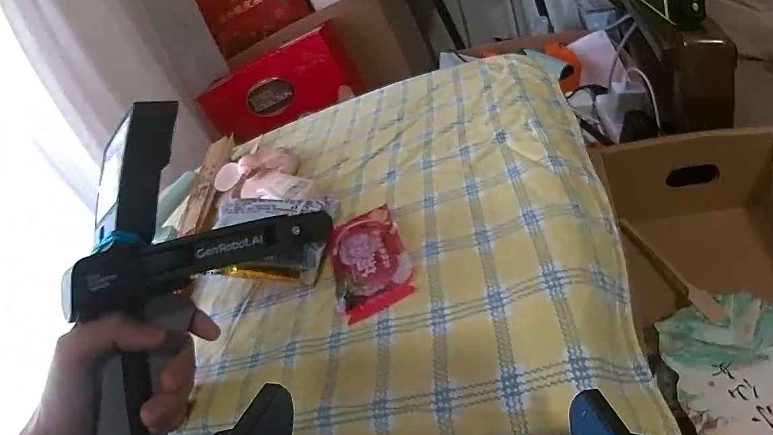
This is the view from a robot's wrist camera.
If a cloth were dragged sideways across the view toward the left, which would be the final one it met, the painted paper fan or the red packet @ (372,262)?
(a) the painted paper fan (b) the red packet

b

Would the painted paper fan get closer to the centre if the camera's view shifted left?
(a) no (b) yes

a

Turn this picture through a half turn: is the open cardboard box @ (745,168) then on the left or right of it?
(a) left (b) right

a

If this photo were flipped top to bottom, which half would the part of the open cardboard box @ (745,168) appear in, right or left?
(a) left (b) right

b

